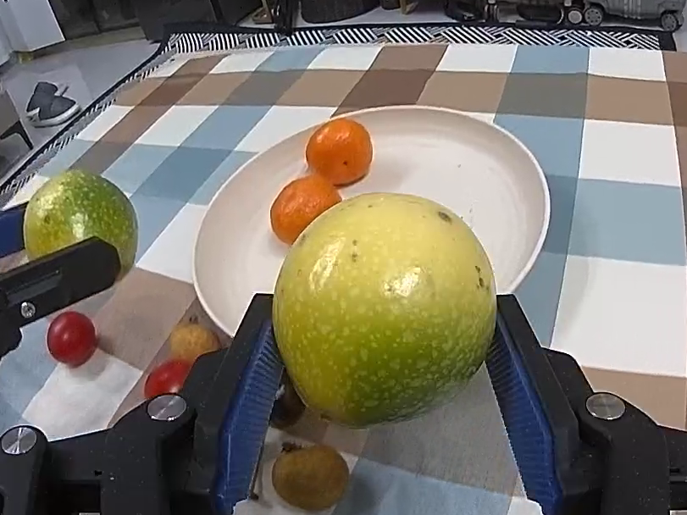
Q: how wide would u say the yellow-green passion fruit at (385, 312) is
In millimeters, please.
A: About 45 mm, judging by the image.
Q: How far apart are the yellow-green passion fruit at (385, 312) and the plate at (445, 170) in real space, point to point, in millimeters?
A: 239 mm or so.
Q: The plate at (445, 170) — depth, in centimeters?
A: Its depth is about 32.2 cm.
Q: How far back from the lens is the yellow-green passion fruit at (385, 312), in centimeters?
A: Roughly 8.8 cm from the viewpoint.
